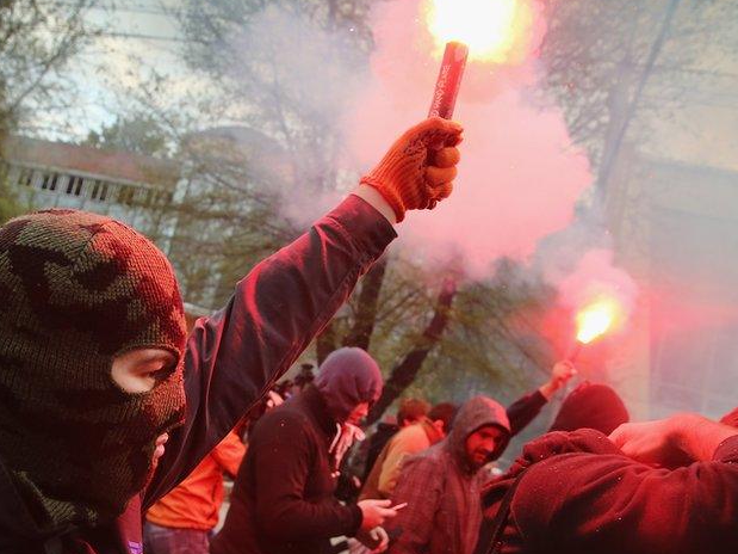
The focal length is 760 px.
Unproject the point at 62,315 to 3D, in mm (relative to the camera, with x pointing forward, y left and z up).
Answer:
(1088, 452, -57)

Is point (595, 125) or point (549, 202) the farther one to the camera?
point (595, 125)

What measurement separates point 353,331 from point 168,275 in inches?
379

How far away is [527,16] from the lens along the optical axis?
3.51 m

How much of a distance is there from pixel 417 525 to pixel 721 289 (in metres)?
13.0

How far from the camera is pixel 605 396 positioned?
3.64 metres

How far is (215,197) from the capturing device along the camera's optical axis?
11138 mm

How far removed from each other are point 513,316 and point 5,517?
10.3 meters

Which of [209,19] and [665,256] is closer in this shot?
[209,19]

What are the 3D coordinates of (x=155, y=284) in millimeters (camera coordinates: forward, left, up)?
(1178, 338, -12)

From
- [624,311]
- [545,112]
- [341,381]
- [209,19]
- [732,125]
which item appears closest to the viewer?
[341,381]

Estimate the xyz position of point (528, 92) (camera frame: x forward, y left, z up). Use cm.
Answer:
(822, -170, 197)

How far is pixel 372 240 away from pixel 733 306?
48.5 ft

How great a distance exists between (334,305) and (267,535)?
185 centimetres

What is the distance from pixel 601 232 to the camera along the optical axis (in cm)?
974

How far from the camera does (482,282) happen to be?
35.2 feet

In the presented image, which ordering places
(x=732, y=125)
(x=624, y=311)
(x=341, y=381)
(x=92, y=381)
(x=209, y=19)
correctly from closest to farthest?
1. (x=92, y=381)
2. (x=341, y=381)
3. (x=624, y=311)
4. (x=209, y=19)
5. (x=732, y=125)

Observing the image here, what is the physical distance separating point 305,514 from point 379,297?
26.5ft

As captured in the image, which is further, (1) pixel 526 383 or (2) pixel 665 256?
(2) pixel 665 256

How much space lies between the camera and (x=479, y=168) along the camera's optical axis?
6.37 m

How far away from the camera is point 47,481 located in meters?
1.12

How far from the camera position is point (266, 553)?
3245 mm

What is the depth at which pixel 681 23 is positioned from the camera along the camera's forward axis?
1073 cm
